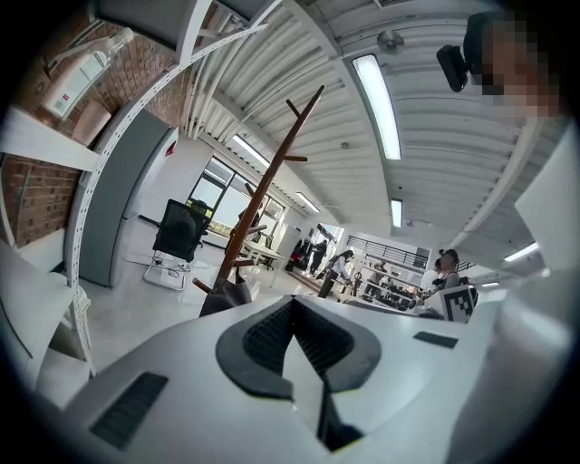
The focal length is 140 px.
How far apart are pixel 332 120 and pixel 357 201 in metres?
2.292

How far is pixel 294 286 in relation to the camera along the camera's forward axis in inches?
142.29

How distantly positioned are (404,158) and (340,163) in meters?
1.185

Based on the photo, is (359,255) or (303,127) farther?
(359,255)

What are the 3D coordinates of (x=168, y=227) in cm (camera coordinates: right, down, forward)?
(-128.8, -2.4, 115.7)

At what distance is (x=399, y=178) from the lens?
6.493 feet

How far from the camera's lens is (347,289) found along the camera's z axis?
10.103ft

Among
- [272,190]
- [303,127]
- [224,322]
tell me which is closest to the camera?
[224,322]

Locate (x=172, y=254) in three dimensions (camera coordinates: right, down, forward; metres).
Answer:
(-1.302, 0.266, 1.225)

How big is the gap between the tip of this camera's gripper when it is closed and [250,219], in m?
0.319

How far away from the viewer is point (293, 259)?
517.5cm

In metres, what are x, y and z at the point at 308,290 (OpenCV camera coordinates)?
(0.524, 1.770, 3.795)

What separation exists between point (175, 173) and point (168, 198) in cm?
69.3

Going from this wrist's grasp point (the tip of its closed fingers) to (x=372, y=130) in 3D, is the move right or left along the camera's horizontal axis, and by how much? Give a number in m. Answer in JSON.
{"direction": "right", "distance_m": 0.990}

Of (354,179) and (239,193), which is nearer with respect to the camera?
(354,179)

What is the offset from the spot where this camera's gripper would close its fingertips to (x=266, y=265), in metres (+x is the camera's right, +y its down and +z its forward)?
(-0.768, 1.065, 4.150)

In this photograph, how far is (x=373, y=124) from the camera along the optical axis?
125.4 cm

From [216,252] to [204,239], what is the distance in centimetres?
59.2

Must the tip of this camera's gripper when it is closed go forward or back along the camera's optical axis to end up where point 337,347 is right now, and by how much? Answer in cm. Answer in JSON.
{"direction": "back", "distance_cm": 4.9}

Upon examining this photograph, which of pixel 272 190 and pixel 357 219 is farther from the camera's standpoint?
pixel 272 190

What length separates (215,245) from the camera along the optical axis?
3.859 meters

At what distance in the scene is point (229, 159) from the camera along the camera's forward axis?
12.707 feet

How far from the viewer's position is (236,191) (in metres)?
4.392

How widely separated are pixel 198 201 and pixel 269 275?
2860mm

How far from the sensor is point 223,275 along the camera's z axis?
368mm

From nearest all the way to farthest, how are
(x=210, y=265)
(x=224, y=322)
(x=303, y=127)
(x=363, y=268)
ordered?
(x=224, y=322) → (x=303, y=127) → (x=210, y=265) → (x=363, y=268)

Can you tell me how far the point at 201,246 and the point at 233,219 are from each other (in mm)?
1585
